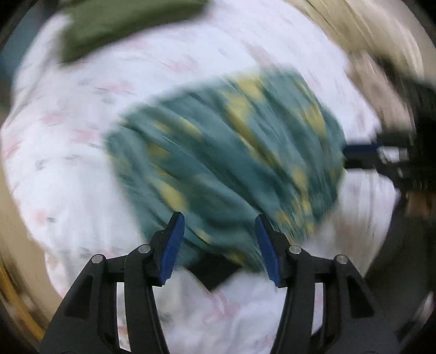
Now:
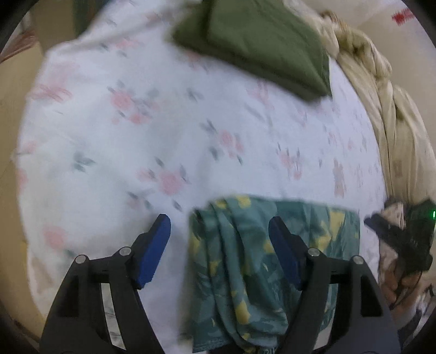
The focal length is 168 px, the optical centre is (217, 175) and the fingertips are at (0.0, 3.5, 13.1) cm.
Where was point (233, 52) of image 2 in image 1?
[101, 37]
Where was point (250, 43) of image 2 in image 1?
[107, 23]
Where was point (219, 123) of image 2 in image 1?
[107, 83]
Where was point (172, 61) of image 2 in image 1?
[65, 76]
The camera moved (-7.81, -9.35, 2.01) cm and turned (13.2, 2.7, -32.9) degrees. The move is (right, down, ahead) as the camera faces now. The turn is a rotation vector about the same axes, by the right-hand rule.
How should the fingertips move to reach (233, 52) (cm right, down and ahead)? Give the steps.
In image 1: (101, 37)
Lens distortion: too large to triangulate
Estimated depth ≈ 17.9 cm
Right of the camera ≈ 2.2 cm
Down from the camera ≈ -16.4 cm
From the fingertips = (right, down, depth) − fingertips = (2.2, -16.4, 17.9) − (0.0, 3.5, 13.1) = (2.2, -19.9, 4.8) cm
Is that point where the fingertips would close? no
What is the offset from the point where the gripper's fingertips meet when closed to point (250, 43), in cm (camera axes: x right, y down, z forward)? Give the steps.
In image 1: (107, 23)
Lens distortion: too large to triangulate
Estimated depth ≈ 17.4 cm
Right of the camera ≈ 4.5 cm
Down from the camera ≈ -18.1 cm
From the fingertips = (right, down, depth) − fingertips = (4.5, -18.1, 17.4) − (0.0, 3.5, 13.1) = (4.5, -21.6, 4.3) cm
Is that point where the fingertips would close? no
